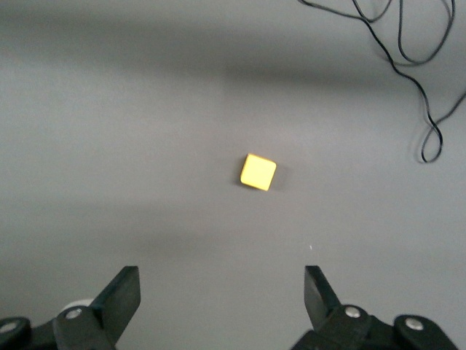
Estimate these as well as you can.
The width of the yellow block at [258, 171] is 5.5 cm.
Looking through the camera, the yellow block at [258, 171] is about 49.3 cm away.
